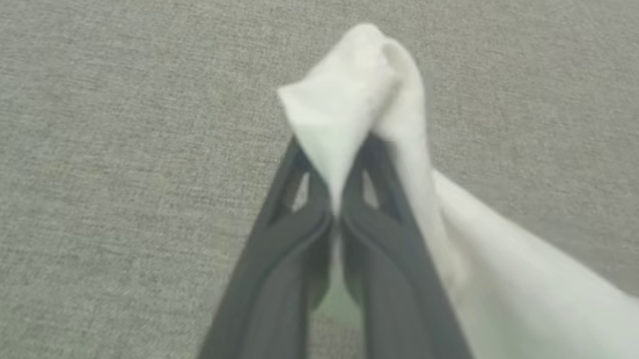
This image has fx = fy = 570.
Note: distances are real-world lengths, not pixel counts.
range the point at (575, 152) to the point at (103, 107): 18.3 cm
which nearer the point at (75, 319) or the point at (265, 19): the point at (75, 319)
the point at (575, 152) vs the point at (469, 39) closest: the point at (575, 152)
